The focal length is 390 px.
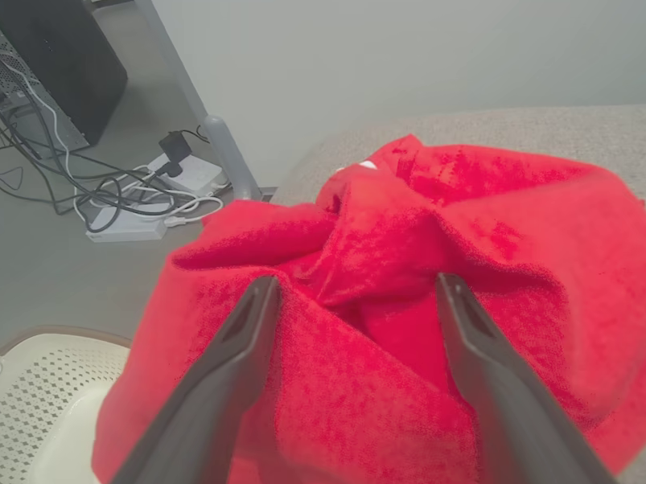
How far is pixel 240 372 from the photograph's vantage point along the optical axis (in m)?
0.076

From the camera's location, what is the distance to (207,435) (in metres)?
0.065

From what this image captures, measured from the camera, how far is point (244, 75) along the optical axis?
61.6 cm

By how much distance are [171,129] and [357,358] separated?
134.1 centimetres

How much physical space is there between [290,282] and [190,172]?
102.9 centimetres

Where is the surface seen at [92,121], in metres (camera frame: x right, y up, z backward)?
(-0.721, 0.379, -1.320)

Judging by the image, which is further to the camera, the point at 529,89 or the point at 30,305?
the point at 30,305

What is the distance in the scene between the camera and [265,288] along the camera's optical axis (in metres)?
0.096

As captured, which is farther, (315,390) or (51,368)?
(51,368)

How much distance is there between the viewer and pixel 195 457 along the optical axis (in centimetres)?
6.2

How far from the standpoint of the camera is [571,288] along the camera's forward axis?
0.319ft

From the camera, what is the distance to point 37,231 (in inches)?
42.68

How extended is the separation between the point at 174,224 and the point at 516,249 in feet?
3.054

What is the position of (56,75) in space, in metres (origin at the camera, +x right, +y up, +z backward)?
(-0.736, 0.463, -1.168)

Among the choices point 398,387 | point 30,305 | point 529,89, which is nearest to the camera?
point 398,387

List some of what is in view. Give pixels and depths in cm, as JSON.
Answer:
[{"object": "dark computer tower", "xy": [51, 55], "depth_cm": 116.9}, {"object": "white power strip", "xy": [127, 229], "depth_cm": 95.6}]

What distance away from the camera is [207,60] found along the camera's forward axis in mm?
615

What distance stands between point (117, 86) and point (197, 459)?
1781mm
